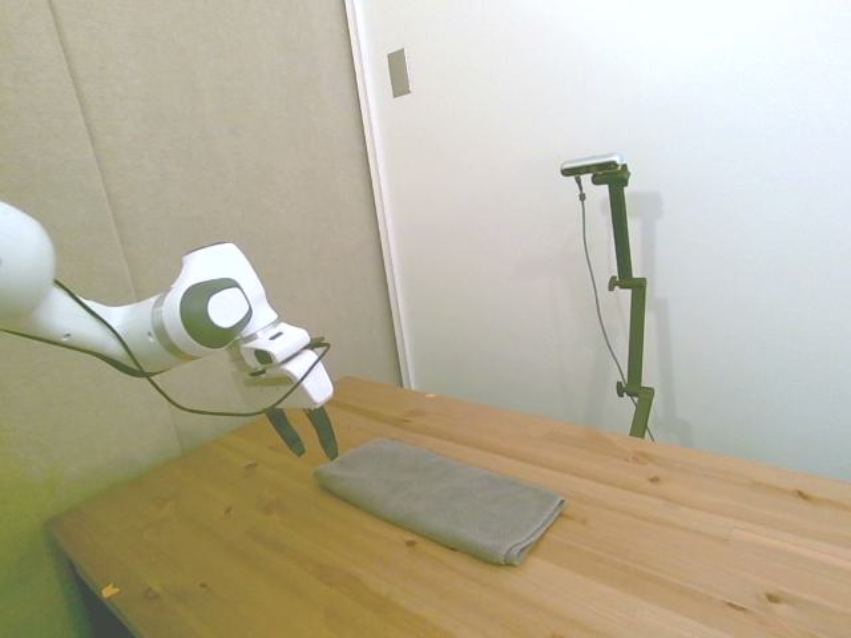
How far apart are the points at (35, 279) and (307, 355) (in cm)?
31.6
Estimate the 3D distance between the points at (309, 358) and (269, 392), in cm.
10.8
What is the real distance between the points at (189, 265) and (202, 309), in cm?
8.5
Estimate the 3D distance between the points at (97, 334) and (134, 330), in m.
0.04
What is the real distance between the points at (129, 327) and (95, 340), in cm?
3.8
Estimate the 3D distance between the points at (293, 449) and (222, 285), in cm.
30.5
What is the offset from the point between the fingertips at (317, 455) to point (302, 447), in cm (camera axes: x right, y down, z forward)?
-2.9, -0.5, 2.9
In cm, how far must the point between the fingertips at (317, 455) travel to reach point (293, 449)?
4.4
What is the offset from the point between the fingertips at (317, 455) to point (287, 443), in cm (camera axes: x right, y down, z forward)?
-4.9, -1.5, 1.5
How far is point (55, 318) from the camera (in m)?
0.57
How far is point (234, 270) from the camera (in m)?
0.69
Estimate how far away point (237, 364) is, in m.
0.72
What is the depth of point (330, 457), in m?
0.76
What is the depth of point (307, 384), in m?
0.69
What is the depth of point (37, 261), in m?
0.46
